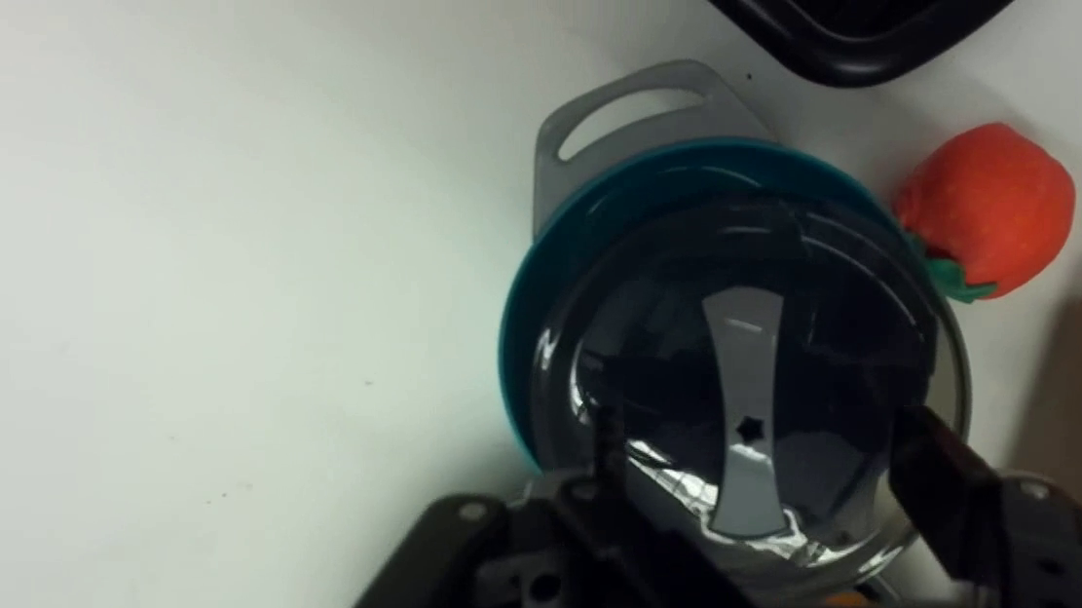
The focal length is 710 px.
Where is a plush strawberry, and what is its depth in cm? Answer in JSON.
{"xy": [985, 203], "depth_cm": 20.7}
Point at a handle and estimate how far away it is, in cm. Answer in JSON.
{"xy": [721, 118], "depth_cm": 16.6}
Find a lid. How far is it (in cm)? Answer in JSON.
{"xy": [751, 327], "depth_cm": 17.0}
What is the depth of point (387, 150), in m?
0.243
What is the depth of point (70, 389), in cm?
27.0
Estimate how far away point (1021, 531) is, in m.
0.104
